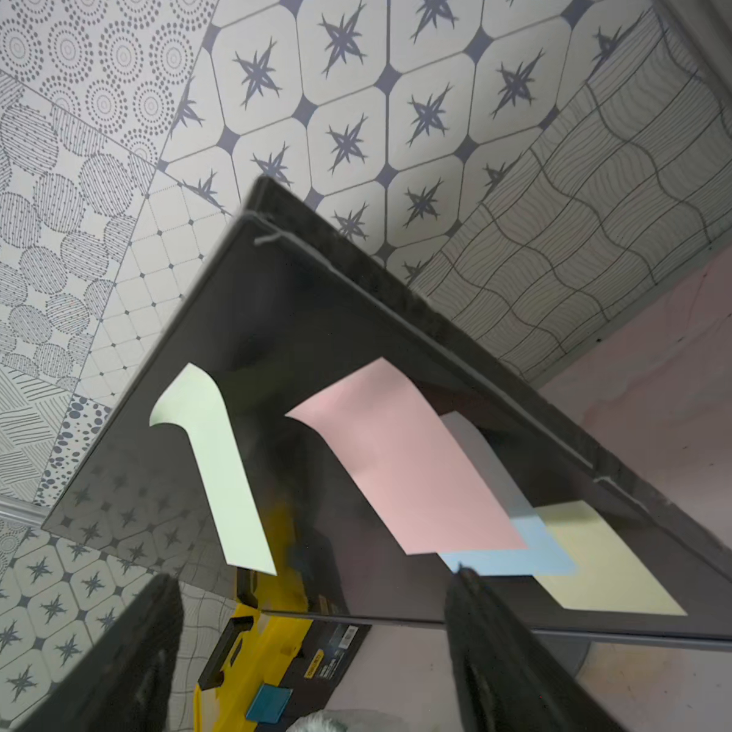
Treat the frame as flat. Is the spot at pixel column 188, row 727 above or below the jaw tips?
below

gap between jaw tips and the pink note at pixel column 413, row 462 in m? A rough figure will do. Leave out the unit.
0.06

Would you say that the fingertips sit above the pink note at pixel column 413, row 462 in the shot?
no

